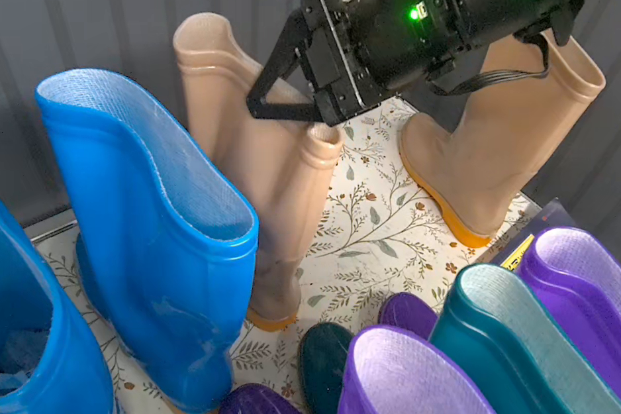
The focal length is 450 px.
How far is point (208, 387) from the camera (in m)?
0.37
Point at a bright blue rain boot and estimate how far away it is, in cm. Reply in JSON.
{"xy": [65, 401], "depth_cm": 20.0}
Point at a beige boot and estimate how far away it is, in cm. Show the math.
Pixel: (472, 166)
Endpoints: (430, 194), (599, 69)
Span in the image = sqrt((599 - 430)^2 + (194 - 69)^2) = 210 px
Physical span: about 26.6 cm
Distance from the camera = focal length * physical span / span in the image = 450 * 26.6 / 210 = 57.0 cm
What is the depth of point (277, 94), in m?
0.30
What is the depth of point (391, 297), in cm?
49.9
